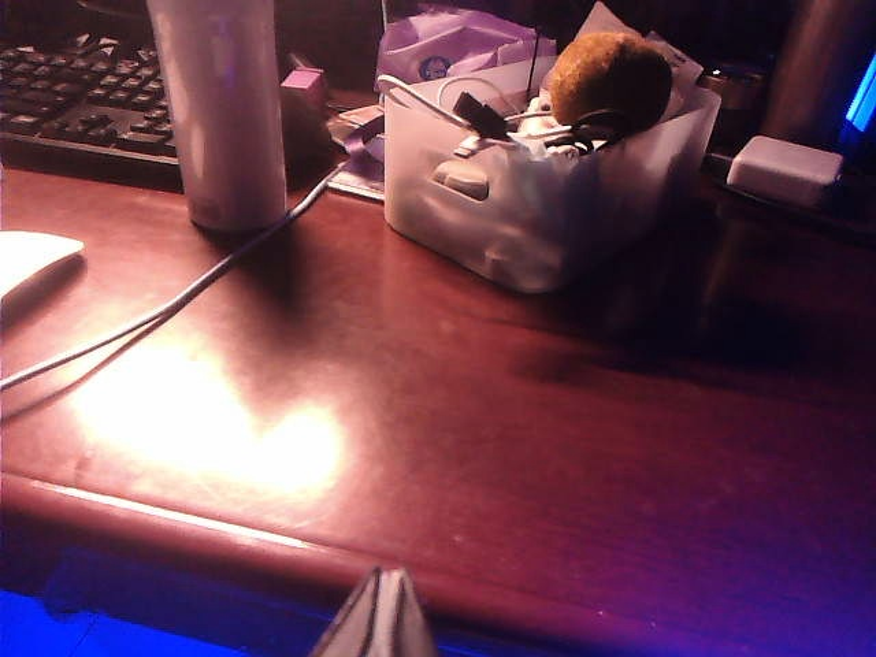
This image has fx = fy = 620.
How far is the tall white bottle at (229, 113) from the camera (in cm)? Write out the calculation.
Physical size ≈ 6.3 cm
Edge pixels: (172, 117), (280, 110)
Size in pixels = √((280 − 172)² + (117 − 110)²) = 108 px
Distance from the camera = focal length × physical size ÷ size in pixels = 620 × 6.3 ÷ 108 = 36.2 cm
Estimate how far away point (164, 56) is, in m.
0.354
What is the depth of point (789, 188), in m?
0.507
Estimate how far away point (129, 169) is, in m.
0.456
